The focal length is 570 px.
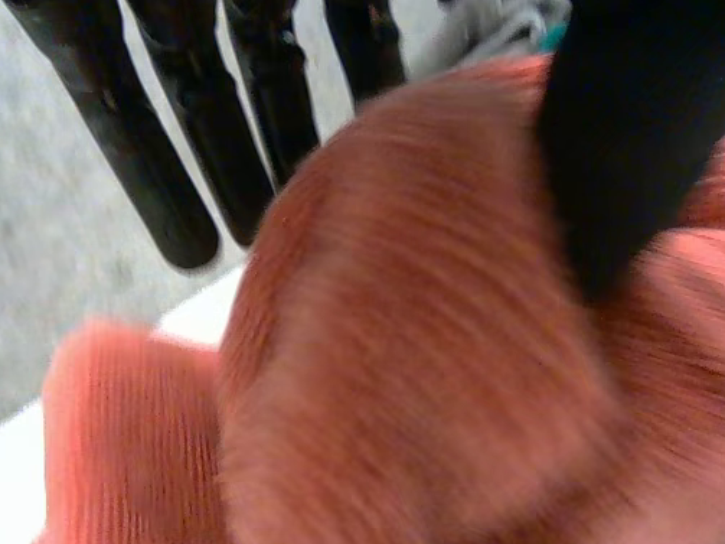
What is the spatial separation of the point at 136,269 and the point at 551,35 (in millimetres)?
500

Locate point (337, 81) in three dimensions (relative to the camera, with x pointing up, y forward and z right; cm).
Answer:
(30.3, 90.4, -3.9)

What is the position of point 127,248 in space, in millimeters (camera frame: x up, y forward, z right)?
(27, 651, -273)

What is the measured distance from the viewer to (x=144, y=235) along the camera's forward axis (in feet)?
2.185

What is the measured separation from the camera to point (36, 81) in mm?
598

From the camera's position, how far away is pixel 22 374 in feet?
1.854

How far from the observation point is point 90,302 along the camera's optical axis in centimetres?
61.7

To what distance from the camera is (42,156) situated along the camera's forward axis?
0.596 meters

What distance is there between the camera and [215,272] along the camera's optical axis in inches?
28.71

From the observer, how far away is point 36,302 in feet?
1.902

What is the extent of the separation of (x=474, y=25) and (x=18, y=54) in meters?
0.470

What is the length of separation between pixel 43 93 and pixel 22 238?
0.161m

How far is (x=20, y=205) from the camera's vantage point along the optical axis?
0.578m

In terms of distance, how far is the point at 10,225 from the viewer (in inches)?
22.41

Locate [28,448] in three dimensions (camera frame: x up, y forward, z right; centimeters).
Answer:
(-13.9, 43.8, -26.4)
